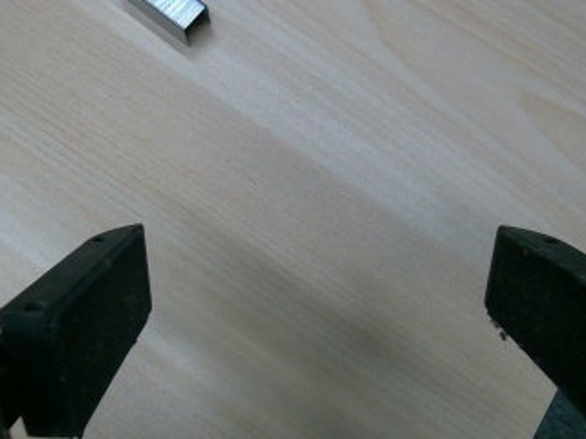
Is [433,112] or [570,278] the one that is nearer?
[570,278]

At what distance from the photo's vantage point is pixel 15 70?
13.8 centimetres

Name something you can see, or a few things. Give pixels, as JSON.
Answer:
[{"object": "staples", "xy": [173, 13]}]

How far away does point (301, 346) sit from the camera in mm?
129

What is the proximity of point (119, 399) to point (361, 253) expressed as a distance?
0.091 m

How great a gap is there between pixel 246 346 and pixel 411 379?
54 mm

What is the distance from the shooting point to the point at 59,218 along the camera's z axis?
0.430 feet

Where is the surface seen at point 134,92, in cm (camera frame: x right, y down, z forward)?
(-5.6, -4.5, 13.9)

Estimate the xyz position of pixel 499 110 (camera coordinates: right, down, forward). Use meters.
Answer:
(0.075, -0.040, 0.146)

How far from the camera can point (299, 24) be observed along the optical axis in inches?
5.79

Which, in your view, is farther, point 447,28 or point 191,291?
point 447,28

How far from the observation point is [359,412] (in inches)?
4.99

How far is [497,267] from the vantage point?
0.299 feet

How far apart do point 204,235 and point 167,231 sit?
12 mm

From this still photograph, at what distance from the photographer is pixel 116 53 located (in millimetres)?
141

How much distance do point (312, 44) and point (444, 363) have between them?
0.393 ft

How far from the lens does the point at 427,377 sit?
12.9 centimetres

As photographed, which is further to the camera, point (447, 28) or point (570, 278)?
point (447, 28)
